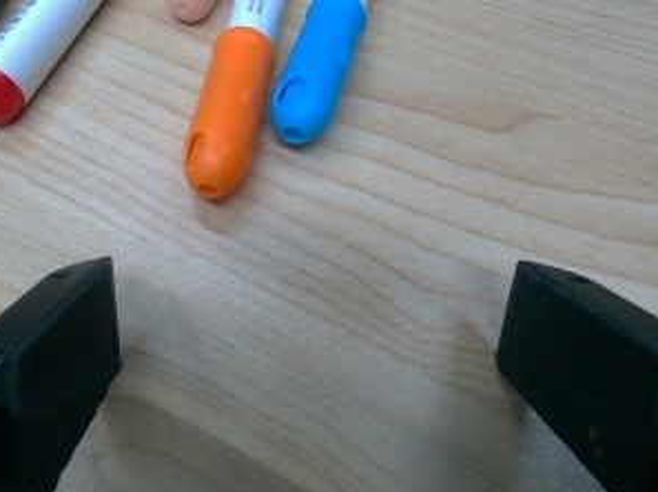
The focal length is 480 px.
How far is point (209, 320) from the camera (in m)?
0.107
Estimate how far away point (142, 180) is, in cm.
12.5
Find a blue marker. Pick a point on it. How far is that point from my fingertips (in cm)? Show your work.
Where the fingertips would meet: at (298, 293), depth ≈ 11.2 cm
Blue marker: at (309, 91), depth ≈ 11.8 cm
Forward = object depth − fingertip depth = 11.8 − 11.2 = 0.6 cm
Right of the fingertips ≈ 0.3 cm
Down from the fingertips ≈ -4.9 cm
Distance = √(forward² + right² + down²) = √(0.6² + 0.3² + (-4.9)²) = 4.9 cm
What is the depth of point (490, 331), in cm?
10.5
